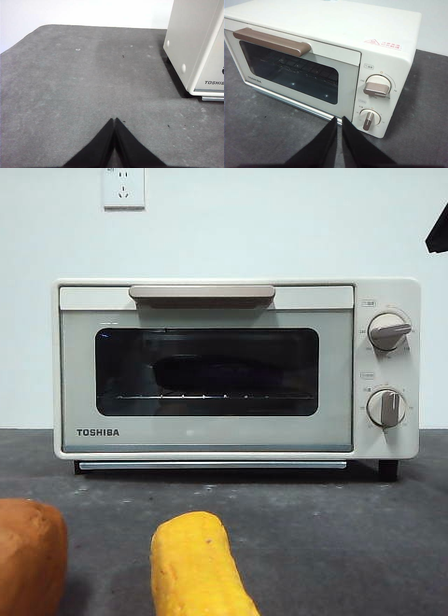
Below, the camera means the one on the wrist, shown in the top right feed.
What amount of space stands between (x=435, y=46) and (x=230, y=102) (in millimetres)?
702

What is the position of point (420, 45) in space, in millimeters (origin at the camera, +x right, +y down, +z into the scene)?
(325, -152, 631)

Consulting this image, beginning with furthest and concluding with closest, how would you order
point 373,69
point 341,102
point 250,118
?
1. point 250,118
2. point 341,102
3. point 373,69

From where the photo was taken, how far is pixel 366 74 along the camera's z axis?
22.8cm

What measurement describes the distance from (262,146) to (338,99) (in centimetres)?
17.6

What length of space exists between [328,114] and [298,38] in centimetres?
17.0

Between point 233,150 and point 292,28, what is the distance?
0.838 feet

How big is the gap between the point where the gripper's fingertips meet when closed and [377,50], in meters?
0.12

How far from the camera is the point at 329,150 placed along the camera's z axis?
8.2 cm

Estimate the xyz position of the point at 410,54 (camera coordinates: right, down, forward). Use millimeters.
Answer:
(91, -36, 200)

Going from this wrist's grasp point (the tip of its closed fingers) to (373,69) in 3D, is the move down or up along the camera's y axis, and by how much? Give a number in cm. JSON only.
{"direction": "up", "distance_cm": 5.0}

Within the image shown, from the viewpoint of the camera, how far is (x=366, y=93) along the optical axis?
0.22 metres

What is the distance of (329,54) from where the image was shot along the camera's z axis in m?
0.24

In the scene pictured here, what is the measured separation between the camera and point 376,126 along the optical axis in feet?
0.94

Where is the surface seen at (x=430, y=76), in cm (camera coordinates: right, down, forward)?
(29.2, -2.1, 50.7)

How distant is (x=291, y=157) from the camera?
0.07 m

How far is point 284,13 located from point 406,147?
35.4cm

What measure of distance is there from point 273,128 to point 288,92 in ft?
0.26

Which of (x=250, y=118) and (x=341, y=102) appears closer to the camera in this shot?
(x=341, y=102)

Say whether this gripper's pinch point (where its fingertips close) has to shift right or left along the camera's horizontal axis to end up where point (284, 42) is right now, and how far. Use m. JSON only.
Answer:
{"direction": "left", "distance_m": 0.083}

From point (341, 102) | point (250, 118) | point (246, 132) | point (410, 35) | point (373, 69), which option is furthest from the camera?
point (250, 118)

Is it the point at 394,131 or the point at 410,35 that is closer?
the point at 410,35

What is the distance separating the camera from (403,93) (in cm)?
44.2

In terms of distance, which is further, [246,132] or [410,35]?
[246,132]

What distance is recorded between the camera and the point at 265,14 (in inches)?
11.38

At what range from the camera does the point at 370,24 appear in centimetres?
27.1

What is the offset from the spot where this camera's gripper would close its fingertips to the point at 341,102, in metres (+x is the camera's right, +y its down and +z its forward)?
(0.004, 0.006, 0.172)
